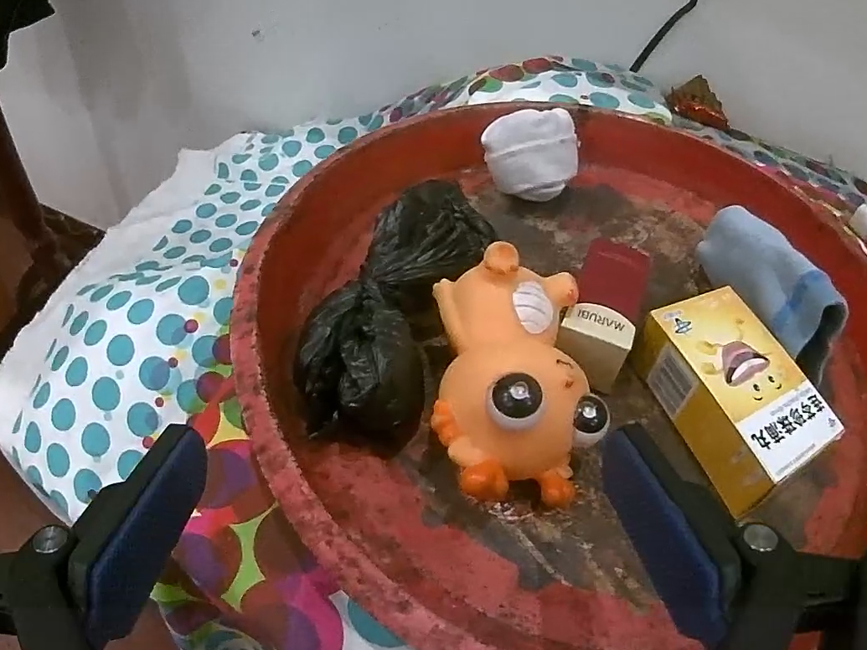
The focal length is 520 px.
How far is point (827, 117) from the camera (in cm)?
35.0
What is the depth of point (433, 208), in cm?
21.0
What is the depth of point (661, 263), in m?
0.256
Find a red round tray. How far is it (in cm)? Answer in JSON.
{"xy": [575, 631], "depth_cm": 12.6}
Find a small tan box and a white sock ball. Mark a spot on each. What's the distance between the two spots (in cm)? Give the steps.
Small tan box: at (596, 333), depth ≈ 18.0 cm
White sock ball: at (530, 147), depth ≈ 25.9 cm
Gap in the image plane ≈ 9.1 cm
Depth gap = 25.9 - 18.0 = 7.9 cm
Distance = sqrt(gap in the image plane^2 + depth gap^2) = sqrt(9.1^2 + 7.9^2) = 12.1 cm
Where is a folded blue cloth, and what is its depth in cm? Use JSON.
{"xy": [771, 279], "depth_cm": 18.2}
